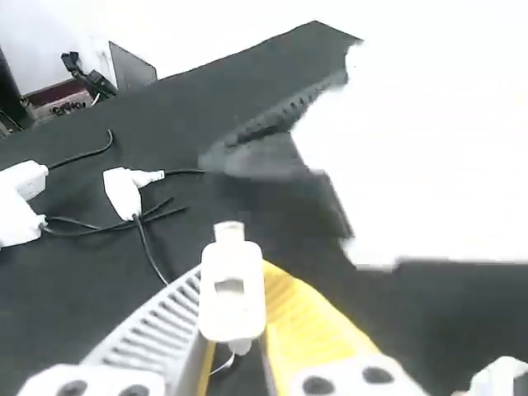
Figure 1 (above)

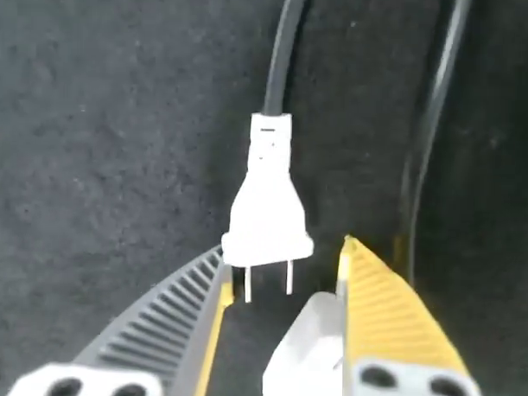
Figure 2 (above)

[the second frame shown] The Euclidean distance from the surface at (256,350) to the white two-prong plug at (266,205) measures 7 cm.
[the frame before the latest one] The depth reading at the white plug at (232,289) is 10 cm.
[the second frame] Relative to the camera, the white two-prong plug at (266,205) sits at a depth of 10 cm.
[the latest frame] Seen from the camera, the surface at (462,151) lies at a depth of 10 cm.
